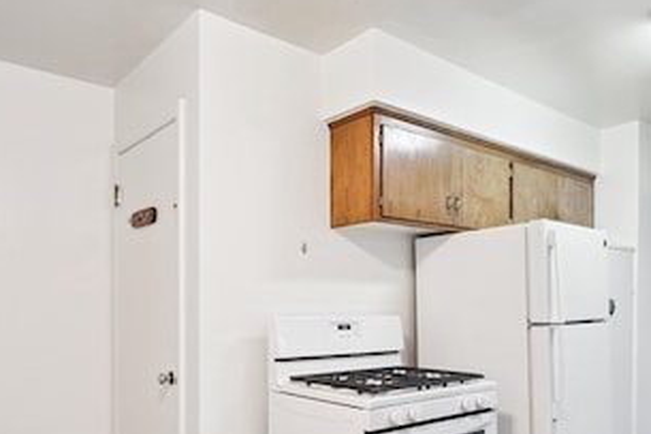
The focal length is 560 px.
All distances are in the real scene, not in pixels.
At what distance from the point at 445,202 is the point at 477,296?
0.51 m

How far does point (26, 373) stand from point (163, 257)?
1.00 m

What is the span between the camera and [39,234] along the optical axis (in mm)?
2998

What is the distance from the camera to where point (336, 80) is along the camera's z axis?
2.83m

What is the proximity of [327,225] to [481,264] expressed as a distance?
790 millimetres

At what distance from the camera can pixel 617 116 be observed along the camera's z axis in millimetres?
3799

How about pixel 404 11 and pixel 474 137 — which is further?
pixel 474 137

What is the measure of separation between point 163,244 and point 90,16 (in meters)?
1.00

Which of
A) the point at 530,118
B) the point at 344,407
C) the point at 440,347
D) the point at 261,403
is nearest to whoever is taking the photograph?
the point at 344,407

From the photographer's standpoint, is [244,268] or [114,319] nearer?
[244,268]

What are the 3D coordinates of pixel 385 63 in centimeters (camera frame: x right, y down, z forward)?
(28, -67, 268)

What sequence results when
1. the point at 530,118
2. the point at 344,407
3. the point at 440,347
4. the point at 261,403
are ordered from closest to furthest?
the point at 344,407 < the point at 261,403 < the point at 440,347 < the point at 530,118

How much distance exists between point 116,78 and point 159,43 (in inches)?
20.0

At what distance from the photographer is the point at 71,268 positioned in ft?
10.1

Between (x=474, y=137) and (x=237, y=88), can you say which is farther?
(x=474, y=137)

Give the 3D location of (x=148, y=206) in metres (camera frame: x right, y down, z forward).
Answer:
(-0.86, -0.03, 2.84)

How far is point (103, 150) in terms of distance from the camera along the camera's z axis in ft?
10.7

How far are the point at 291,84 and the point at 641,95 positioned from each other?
6.96ft

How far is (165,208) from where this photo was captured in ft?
8.79

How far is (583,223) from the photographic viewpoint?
12.8 ft

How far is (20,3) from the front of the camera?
2.49 m

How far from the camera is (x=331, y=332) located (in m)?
2.58

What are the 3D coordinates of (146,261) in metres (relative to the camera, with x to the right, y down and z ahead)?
(-0.88, 0.24, 2.82)
